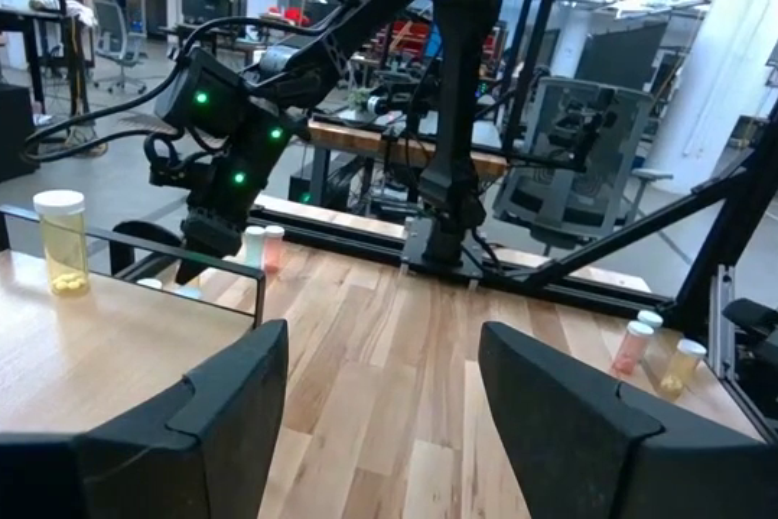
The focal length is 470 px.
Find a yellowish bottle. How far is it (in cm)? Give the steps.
Position in the image: (64, 240)
Edges: (56, 190), (76, 290)
Apparent span = √((76 − 56)² + (290 − 190)²) = 102 px
Actual span ≈ 6.4 cm
Distance from the camera = focal length × actual span / apparent span = 470 × 6.4 / 102 = 29.5 cm
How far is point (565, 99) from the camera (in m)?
1.70
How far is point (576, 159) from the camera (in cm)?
170.7
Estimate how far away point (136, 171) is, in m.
3.42
